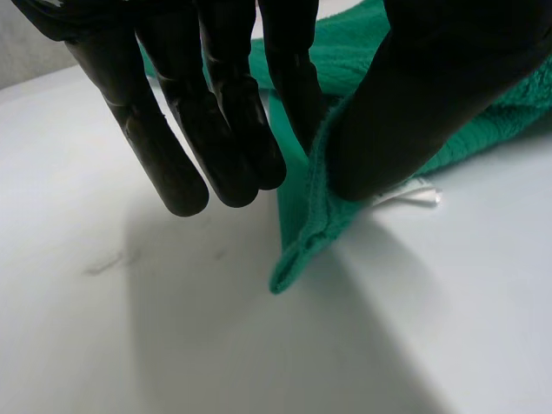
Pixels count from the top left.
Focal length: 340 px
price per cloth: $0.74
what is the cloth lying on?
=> the green cloth is lying on a white surface.
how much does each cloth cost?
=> each cloth costs $0.74.
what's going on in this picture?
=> a black robotic hand is pinching the corner of a green cloth over a white surface.
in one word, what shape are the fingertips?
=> rounded
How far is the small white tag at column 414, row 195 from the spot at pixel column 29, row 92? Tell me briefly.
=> Best guess: 56.1 cm.
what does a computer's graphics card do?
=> it processes and renders the images shown on the screen.
